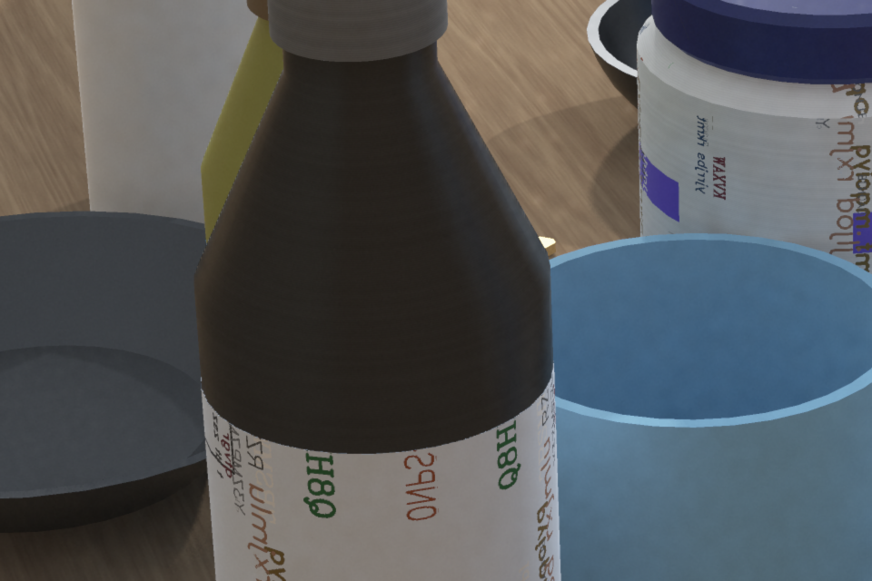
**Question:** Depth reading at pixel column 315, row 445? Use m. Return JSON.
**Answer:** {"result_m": 0.660}

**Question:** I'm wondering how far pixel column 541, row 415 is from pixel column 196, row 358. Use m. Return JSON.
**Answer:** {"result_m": 0.266}

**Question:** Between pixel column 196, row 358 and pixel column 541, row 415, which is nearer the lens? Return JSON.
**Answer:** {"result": "pixel column 541, row 415"}

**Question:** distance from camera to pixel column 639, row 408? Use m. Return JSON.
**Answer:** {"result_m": 0.809}

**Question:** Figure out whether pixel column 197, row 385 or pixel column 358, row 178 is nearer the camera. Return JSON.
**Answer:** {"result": "pixel column 358, row 178"}

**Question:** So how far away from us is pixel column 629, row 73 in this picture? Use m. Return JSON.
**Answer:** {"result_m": 1.023}

